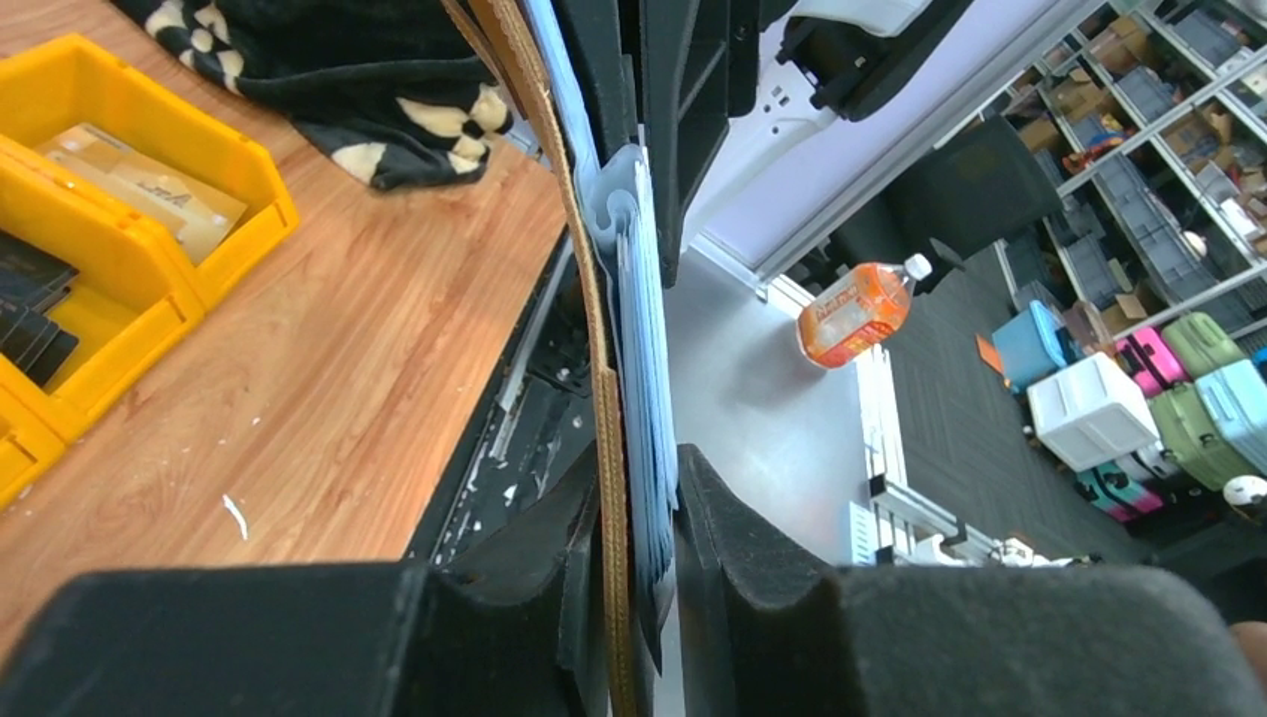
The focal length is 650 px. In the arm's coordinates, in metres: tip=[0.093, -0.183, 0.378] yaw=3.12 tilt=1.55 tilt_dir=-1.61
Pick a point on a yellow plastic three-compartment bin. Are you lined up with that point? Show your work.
Yellow plastic three-compartment bin: at (142, 295)
Where the gripper would land if it went straight down: (315, 705)
Gap right in the picture ≈ -0.190 m
Gap up in the picture ≈ 0.222 m
Picture right, in the arm's axes = (cos(yaw), sin(yaw)) = (cos(3.12), sin(3.12)) = (-1.000, 0.022)
Picture up, in the arm's axes = (-sin(yaw), cos(yaw)) = (-0.022, -1.000)
Move = gap right × picture right + gap up × picture up = -0.190 × (-1.000, 0.022) + 0.222 × (-0.022, -1.000) = (0.185, -0.226) m
New position = tip + move = (0.093, -0.183) + (0.185, -0.226) = (0.278, -0.409) m
Length of the move = √(0.185² + (-0.226)²) = 0.292 m
Lined up (within 0.02 m)? 0.292 ≥ 0.02, so no
